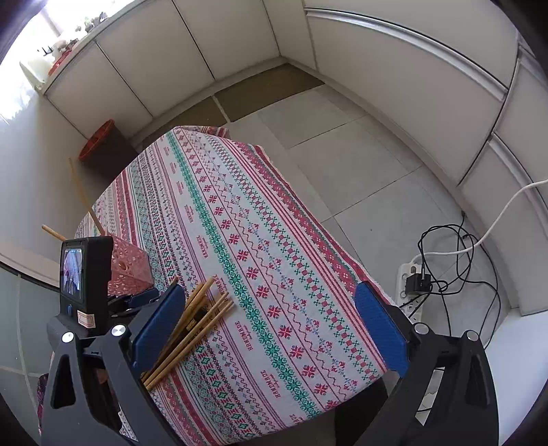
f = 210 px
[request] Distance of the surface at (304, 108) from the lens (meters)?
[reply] Estimated at 0.773 meters.
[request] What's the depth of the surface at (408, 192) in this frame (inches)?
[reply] Close to 20.5 inches.
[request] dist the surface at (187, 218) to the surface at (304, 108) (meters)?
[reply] About 0.702 meters apart.
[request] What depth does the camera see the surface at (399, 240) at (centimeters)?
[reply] Roughly 47.9 centimeters from the viewpoint.
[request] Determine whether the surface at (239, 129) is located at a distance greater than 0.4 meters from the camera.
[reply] yes
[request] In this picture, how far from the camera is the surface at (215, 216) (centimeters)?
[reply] 32.5 centimeters.
